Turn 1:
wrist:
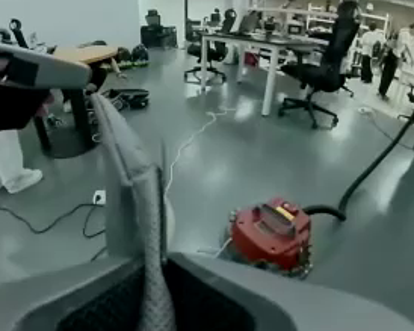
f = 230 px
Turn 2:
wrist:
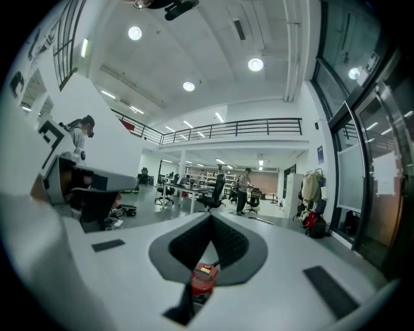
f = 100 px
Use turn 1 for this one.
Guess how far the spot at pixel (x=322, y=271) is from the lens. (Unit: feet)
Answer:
3.4
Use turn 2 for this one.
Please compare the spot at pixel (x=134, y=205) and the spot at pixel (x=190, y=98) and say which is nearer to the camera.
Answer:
spot at pixel (x=134, y=205)
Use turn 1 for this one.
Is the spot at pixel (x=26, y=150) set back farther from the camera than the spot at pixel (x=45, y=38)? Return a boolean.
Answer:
false
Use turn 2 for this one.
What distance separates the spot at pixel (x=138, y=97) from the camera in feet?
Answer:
17.2
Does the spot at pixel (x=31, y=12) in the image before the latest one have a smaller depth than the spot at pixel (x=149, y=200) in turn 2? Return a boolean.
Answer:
true
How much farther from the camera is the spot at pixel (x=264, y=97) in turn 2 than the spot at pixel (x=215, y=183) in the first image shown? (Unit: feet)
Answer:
7.1
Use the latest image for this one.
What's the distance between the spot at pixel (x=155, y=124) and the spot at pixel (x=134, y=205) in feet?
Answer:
24.4
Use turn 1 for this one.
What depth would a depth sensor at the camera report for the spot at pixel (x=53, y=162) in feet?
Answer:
5.0
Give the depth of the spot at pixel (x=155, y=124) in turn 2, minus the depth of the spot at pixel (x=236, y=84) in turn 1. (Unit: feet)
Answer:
13.1
